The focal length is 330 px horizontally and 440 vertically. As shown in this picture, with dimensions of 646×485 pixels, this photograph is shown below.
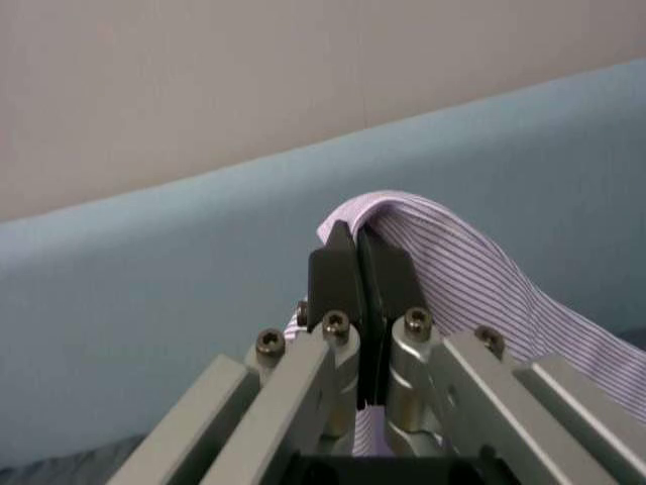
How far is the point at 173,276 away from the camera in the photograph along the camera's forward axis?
591 mm

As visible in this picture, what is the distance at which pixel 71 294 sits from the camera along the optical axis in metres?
0.587

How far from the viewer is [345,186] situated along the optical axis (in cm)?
54.9

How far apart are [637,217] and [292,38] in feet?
2.246

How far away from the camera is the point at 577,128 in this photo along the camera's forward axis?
53.8 centimetres

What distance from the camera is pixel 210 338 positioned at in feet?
2.118

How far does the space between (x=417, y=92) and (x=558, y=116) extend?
0.244 m

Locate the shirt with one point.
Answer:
(454,263)

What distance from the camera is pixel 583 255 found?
621 millimetres

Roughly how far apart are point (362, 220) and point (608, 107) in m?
0.618

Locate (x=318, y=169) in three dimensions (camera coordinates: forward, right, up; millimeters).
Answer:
(551, -2, 94)

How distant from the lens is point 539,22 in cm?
61.5

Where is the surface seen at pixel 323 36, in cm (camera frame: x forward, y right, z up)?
(61.6, 0.7, 29.3)

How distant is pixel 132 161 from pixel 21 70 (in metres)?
0.215

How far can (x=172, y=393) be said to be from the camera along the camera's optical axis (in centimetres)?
70.3
